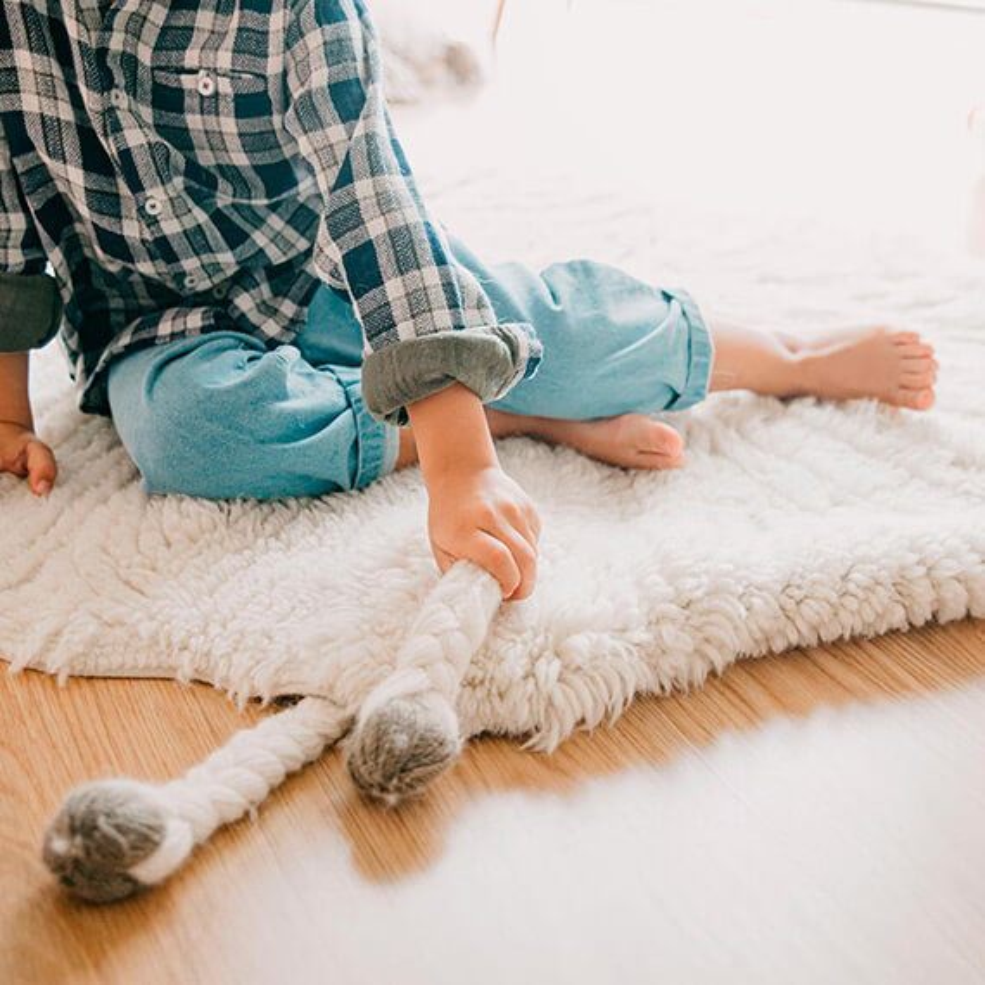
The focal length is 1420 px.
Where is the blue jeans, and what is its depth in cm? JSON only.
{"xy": [327, 419], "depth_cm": 94.4}
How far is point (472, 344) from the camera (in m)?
0.820
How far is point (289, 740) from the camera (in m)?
0.765
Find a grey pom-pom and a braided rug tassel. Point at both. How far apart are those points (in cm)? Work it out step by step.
Grey pom-pom: at (102, 838), depth ≈ 68.3 cm
Braided rug tassel: at (178, 809), depth ≈ 71.8 cm
Gap across the image ≈ 3.0 cm
Depth gap = 71.8 - 68.3 = 3.5 cm
Straight-line distance = √(gap across the image² + depth gap²) = √(3.0² + 3.5²) = 4.6 cm
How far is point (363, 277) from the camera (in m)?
0.842
